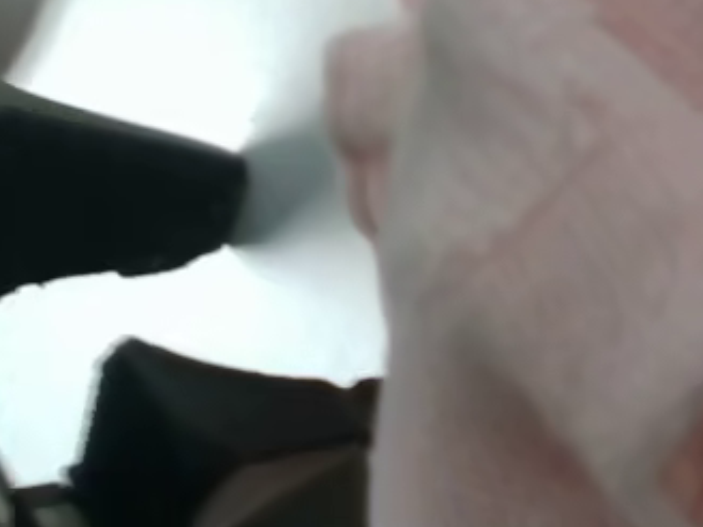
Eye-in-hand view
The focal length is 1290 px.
Query: With point (292,133) as zero, what's the depth of point (172,288)?
Result: Approx. 4.2 cm
Query: I need to know: is point (236,35) over 10 cm from the camera?
Result: Yes
Query: whats closer to the camera point (328,13) or point (191,326)
Result: Point (328,13)
Query: What's the range from the camera to point (35,427)?
Result: Approx. 34.8 cm
Query: How far would I have to move to get from point (172,288) to point (328,13) in a straight line?
Result: Approx. 8.2 cm
Query: Give the depth of point (230,223) relative to the camera.
Result: Approx. 26.6 cm
